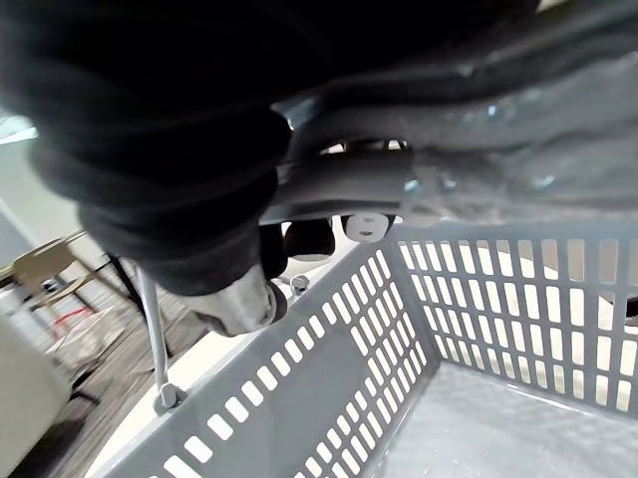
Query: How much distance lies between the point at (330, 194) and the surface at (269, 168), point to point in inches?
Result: 1.0 inches
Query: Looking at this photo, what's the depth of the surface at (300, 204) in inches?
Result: 3.5 inches
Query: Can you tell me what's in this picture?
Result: A dark, blurry robot gripper hangs over a grey plastic basket with slotted sides, with a tan chair on a wood-look floor in the background.
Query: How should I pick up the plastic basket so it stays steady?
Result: Hold it by the rim on two opposite sides and lift it evenly.
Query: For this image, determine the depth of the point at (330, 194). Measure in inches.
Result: 3.4 inches
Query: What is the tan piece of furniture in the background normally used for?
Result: It's a chair, so it's normally used for sitting on.
